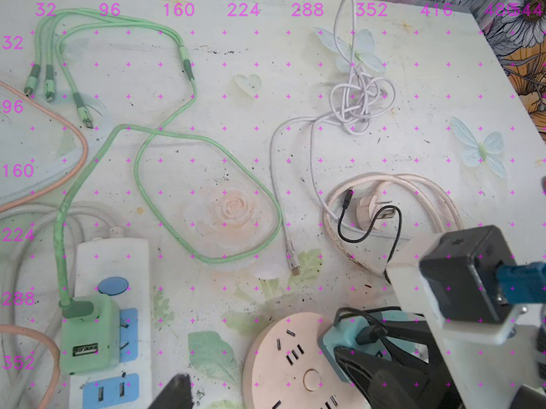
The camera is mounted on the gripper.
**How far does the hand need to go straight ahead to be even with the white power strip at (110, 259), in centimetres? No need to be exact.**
Close to 14 centimeters.

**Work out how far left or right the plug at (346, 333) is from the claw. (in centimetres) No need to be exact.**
Roughly 5 centimeters right.

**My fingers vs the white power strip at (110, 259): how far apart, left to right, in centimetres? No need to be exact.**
I'd say 13 centimeters left.

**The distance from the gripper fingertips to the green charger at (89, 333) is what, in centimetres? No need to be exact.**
Around 14 centimeters to the green charger at (89, 333).

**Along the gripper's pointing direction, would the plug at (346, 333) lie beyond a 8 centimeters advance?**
Yes

